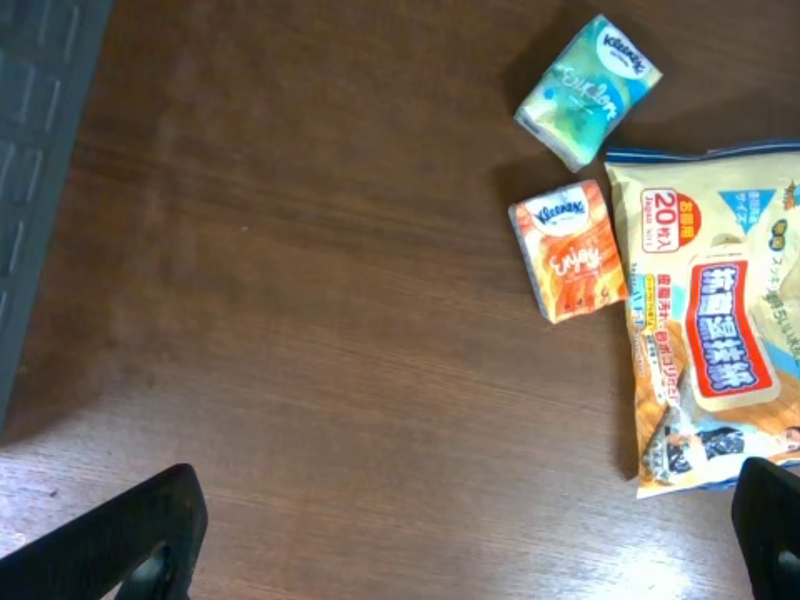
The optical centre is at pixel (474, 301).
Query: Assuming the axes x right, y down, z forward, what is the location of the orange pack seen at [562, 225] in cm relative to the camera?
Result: (5.0, -4.3, 31.1)
